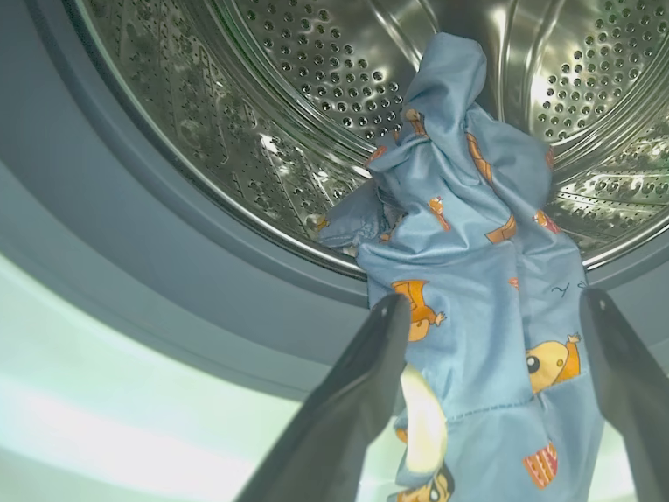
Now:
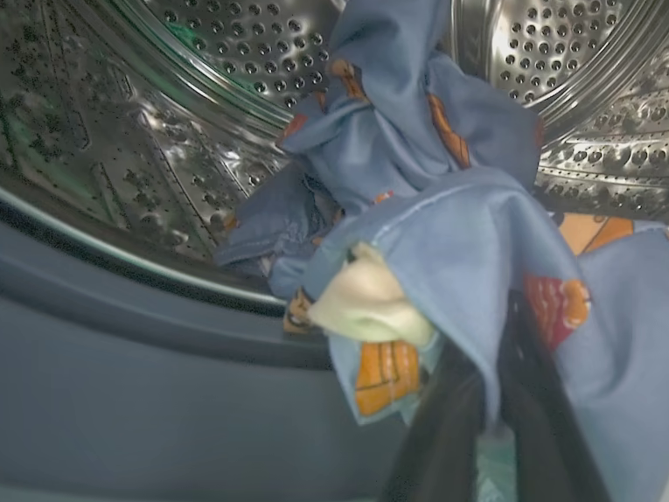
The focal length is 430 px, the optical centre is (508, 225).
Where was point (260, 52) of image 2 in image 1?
[349, 95]
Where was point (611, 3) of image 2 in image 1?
[634, 61]
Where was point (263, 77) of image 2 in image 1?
[350, 114]
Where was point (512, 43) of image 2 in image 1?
[549, 91]
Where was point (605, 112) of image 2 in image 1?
[625, 150]
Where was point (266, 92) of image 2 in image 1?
[351, 125]
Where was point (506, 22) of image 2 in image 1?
[545, 75]
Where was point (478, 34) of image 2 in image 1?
[520, 84]
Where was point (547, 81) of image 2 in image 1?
[578, 123]
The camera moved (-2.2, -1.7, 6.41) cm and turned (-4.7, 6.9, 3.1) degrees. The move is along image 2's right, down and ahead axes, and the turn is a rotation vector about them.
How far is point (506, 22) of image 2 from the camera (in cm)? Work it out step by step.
In image 1: (545, 75)
Lens distortion: small
With the camera's turn undone = (545, 75) rotated by (4.7, -6.9, -3.1) degrees = (484, 34)
Disparity in x = 484 − 506 = -22 px
Pixels from centre = 484 − 508 = -24 px
Depth = (focal length × move right − pixels from centre × move ahead) ÷ disparity = (430 × (-2.2) − (-24) × 6.41) ÷ (-22) = (-946 − (-153.84)) ÷ (-22) = -792.16 ÷ (-22) = 36.0 cm
